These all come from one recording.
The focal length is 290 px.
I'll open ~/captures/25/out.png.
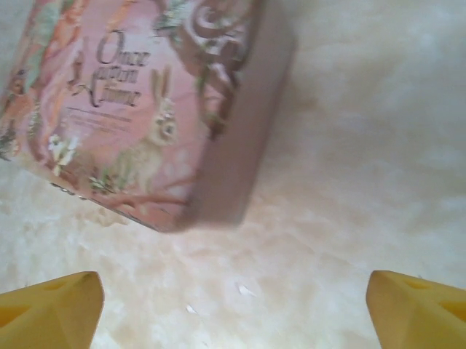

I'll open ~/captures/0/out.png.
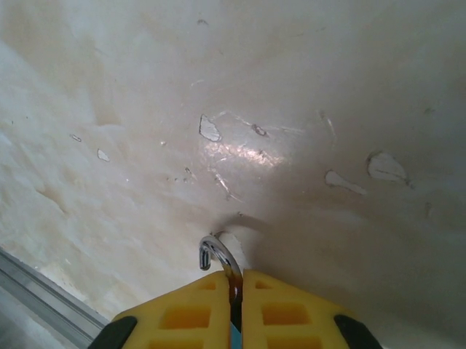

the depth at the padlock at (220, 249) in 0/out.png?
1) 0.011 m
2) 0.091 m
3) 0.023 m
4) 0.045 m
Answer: 2) 0.091 m
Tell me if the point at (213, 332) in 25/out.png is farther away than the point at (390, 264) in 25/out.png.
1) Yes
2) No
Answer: 1) Yes
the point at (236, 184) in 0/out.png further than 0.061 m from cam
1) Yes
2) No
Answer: 1) Yes
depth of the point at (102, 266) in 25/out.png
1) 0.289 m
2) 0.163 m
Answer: 1) 0.289 m
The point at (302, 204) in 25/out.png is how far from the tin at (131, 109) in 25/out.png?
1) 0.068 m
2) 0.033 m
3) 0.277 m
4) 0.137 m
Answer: 4) 0.137 m
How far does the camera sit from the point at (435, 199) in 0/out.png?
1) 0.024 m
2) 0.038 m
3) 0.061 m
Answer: 3) 0.061 m
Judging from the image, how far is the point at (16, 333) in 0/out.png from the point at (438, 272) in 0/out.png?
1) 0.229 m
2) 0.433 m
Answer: 2) 0.433 m
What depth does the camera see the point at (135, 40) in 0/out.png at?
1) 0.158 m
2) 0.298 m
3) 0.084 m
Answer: 3) 0.084 m
